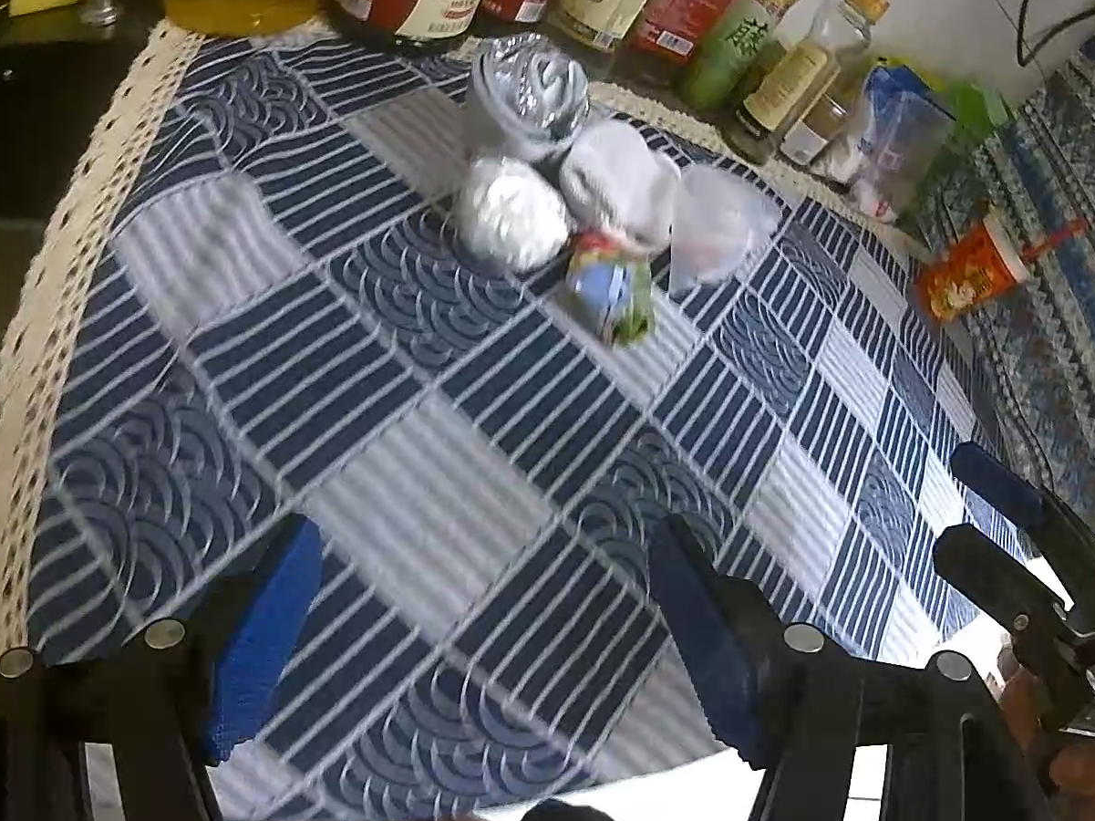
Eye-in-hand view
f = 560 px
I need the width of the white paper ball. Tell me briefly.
56 millimetres

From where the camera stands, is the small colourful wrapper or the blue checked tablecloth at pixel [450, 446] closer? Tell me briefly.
Should be the blue checked tablecloth.

